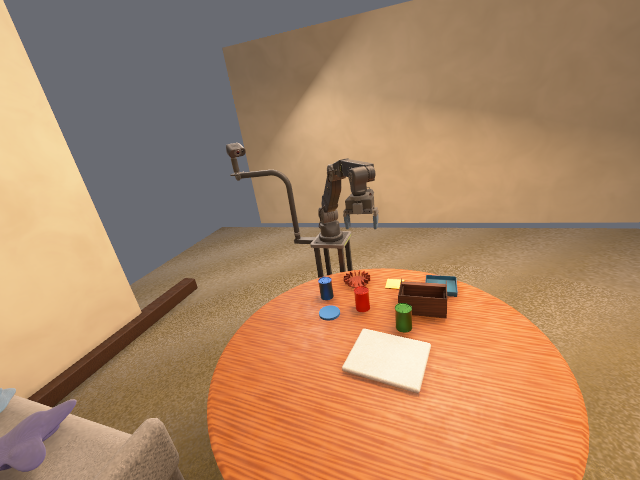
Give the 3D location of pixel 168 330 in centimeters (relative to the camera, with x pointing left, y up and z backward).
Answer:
(130.8, -78.1, -264.1)

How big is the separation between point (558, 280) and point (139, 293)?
403.2 cm

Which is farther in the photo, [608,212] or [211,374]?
[608,212]

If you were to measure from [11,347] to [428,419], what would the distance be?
8.060 ft

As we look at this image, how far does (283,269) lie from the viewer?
338.6 cm

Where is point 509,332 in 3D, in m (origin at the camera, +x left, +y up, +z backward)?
(-0.662, -0.323, -1.068)

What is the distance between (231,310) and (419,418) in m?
2.244

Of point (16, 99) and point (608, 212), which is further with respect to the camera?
point (608, 212)

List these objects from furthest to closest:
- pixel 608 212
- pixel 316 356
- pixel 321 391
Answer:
pixel 608 212 > pixel 316 356 > pixel 321 391

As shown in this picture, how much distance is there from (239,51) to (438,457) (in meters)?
4.535

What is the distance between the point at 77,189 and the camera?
87.70 inches

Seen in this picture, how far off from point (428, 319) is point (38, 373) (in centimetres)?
250.3

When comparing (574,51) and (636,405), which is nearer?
(636,405)

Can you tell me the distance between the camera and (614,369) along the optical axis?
68.59 inches

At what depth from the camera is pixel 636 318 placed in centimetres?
206.6

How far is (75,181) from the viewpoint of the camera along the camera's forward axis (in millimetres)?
2214

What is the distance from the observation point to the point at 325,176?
4.249 meters

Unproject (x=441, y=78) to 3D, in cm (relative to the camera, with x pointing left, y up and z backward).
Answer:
(-132.4, 175.9, -333.4)

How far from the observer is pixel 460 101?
3.364m

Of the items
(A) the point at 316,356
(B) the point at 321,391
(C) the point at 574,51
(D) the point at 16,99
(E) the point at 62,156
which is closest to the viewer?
(B) the point at 321,391

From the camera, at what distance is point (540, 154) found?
332.5 cm

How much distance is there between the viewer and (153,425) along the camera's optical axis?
1.225 meters

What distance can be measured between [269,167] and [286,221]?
855 mm
